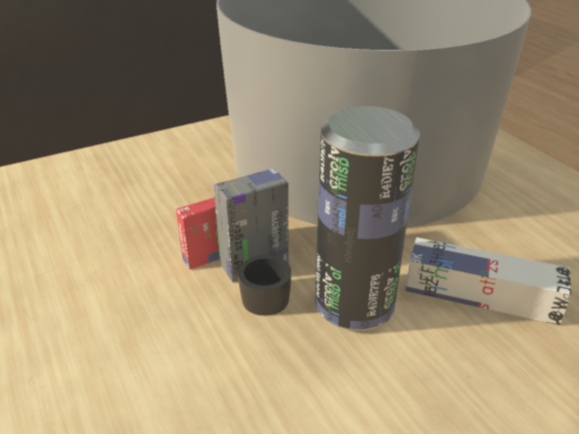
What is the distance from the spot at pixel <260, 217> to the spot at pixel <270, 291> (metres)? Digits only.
0.052
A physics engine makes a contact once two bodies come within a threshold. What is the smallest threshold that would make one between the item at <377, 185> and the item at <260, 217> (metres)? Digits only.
0.036
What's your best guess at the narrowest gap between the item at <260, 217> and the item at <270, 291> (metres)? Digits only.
0.008
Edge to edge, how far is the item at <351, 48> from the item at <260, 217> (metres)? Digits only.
0.038
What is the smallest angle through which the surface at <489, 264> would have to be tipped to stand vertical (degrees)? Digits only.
90
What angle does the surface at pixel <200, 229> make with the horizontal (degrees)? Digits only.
90
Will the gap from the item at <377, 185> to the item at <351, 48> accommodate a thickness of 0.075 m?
no
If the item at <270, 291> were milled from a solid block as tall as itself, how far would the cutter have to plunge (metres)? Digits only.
0.018
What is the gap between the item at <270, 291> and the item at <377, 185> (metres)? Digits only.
0.016
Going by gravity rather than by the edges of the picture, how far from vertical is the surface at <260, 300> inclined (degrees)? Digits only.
3
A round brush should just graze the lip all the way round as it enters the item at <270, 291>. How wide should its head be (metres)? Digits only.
0.027
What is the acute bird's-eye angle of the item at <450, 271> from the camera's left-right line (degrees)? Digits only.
19
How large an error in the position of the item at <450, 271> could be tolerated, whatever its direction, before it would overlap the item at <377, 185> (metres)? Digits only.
0.012
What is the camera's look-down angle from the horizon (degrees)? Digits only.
35
